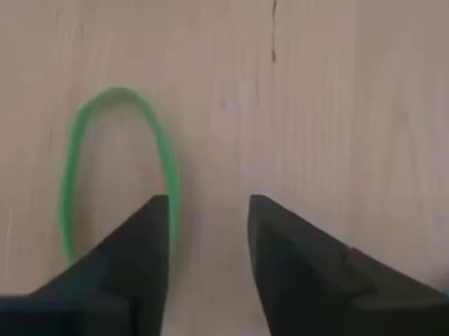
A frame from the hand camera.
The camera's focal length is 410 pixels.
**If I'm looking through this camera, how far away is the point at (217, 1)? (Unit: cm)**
13.8 cm.

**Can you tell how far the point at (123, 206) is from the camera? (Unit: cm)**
12.9 cm.

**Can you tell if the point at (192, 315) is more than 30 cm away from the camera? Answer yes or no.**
No.

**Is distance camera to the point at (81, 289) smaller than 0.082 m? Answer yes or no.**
Yes.

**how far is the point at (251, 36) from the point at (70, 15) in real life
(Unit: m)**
0.062 m.

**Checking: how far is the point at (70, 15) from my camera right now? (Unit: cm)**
13.2 cm.

